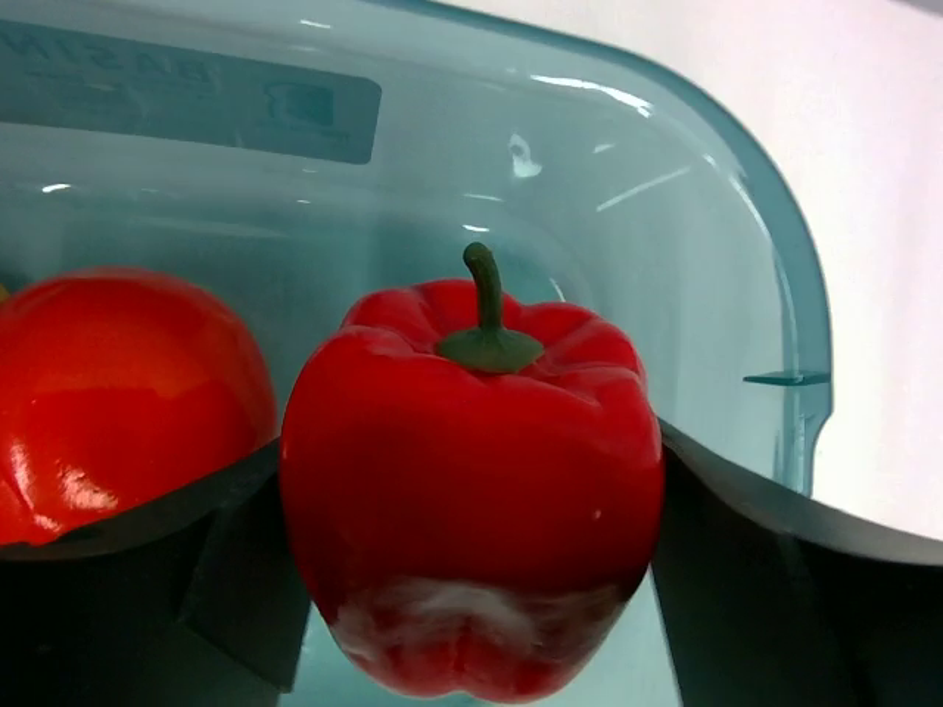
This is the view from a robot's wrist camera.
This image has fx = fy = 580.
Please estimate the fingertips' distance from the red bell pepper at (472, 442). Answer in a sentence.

The distance separating the red bell pepper at (472, 442) from the fingertips is 2.6 inches.

